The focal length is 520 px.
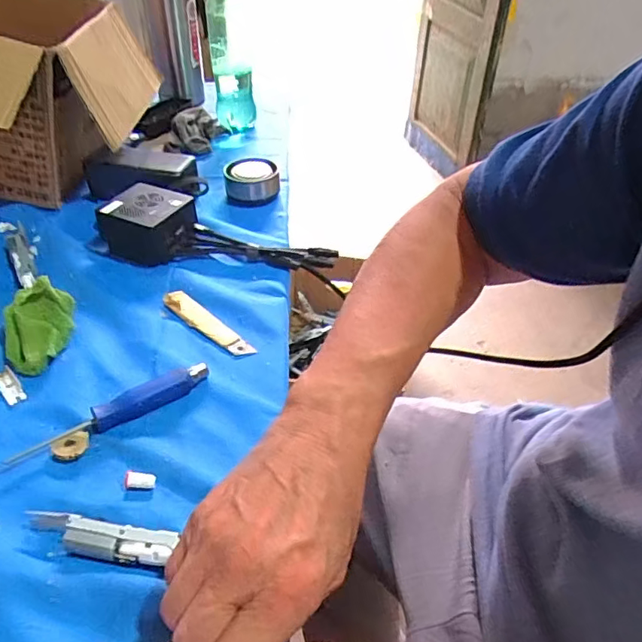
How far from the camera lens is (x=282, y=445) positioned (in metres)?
0.280

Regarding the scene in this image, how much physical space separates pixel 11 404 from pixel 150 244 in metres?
0.201

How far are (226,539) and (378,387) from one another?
115 mm

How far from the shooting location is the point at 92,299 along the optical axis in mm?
483

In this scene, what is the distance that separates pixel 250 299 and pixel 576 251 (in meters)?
0.286

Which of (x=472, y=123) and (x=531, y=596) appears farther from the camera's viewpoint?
(x=472, y=123)

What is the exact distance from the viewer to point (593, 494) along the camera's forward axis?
312 mm

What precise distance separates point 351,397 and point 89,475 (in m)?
0.194

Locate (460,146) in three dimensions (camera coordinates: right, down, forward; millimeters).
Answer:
(479, -603, 1833)

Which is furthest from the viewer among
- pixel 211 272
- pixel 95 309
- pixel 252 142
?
pixel 252 142

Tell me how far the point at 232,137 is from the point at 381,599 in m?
0.629

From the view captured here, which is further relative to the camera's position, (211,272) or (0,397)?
(211,272)

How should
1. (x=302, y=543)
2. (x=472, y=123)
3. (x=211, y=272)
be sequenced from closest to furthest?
(x=302, y=543) → (x=211, y=272) → (x=472, y=123)

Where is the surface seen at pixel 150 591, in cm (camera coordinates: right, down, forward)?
(-9.6, 15.2, 29.0)

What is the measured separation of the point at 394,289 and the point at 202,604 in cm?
21.0

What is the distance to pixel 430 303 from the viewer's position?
0.347 meters

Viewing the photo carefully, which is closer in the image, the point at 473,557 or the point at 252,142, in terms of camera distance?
the point at 473,557

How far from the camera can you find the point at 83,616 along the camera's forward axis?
11.12 inches

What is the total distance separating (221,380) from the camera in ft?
1.376

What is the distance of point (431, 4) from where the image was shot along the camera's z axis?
70.49 inches

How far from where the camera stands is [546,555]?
32.7 cm

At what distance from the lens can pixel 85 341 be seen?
0.442m

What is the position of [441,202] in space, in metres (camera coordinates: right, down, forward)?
(0.086, -0.085, 0.382)
